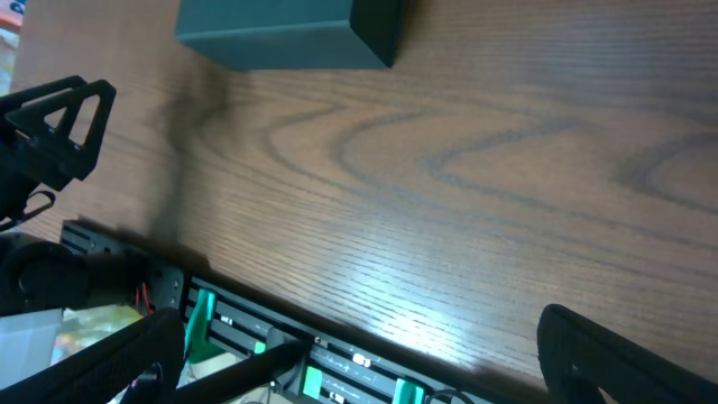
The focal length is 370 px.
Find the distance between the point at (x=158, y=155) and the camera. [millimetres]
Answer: about 483 millimetres
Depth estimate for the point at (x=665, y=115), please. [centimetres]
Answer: about 23.5 centimetres
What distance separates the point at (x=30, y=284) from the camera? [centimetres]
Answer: about 32.4 centimetres
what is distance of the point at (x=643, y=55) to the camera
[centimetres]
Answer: about 24.3 centimetres
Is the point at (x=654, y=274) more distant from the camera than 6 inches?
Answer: yep
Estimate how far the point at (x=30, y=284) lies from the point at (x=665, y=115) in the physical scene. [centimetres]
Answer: about 52.0 centimetres
